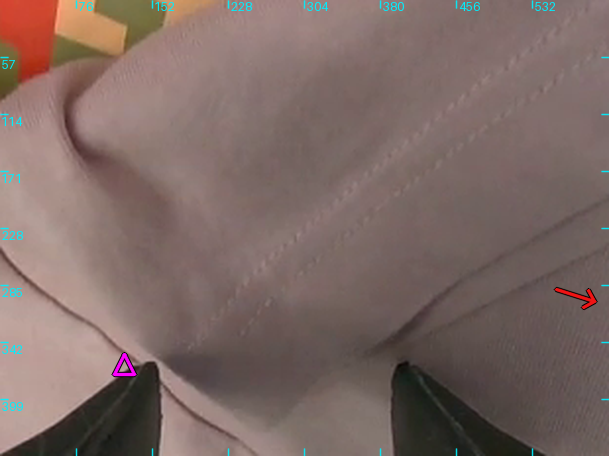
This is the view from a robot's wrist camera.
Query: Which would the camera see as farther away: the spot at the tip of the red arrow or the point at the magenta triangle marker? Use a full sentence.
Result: Comparing the spot at the tip of the red arrow with the point at the magenta triangle marker, the object at greater depth is the point at the magenta triangle marker.
